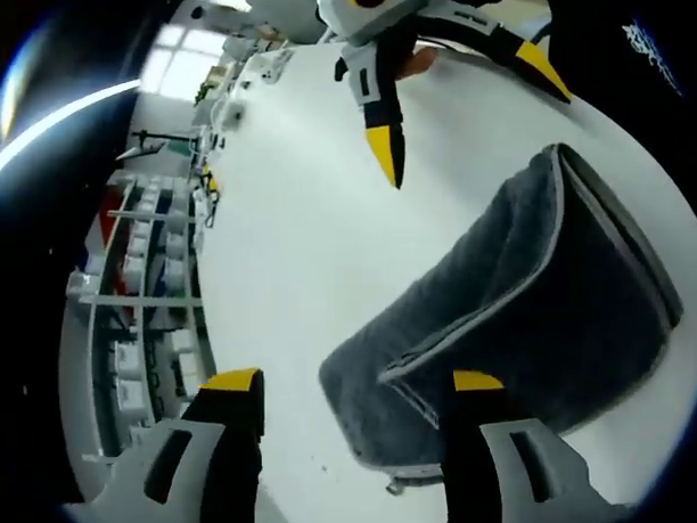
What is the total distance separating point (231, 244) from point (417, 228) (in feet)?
2.004

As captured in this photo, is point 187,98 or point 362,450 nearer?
point 362,450

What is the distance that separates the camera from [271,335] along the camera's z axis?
1.457ft

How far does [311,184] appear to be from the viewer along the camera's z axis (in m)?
0.368

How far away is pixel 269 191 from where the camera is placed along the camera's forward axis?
1.601 feet

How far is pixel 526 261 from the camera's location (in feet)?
0.432

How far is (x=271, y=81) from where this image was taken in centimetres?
57.9

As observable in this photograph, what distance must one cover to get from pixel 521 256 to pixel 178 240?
357.5 centimetres

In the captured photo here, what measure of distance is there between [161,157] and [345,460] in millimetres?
5718

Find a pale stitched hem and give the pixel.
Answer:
(516, 293)

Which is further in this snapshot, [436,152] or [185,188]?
[185,188]

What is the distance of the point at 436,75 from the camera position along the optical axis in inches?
8.10

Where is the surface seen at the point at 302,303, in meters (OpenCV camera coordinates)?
(-0.071, 0.065, 0.367)

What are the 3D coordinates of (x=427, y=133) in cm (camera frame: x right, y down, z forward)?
(8.3, -13.4, 22.0)

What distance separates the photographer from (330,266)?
32.2 cm

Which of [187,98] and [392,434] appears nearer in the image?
[392,434]

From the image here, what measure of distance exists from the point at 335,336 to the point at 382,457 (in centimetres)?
16.8

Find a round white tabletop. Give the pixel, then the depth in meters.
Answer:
(298, 243), 0.382 meters

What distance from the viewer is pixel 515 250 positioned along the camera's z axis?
13.8 cm
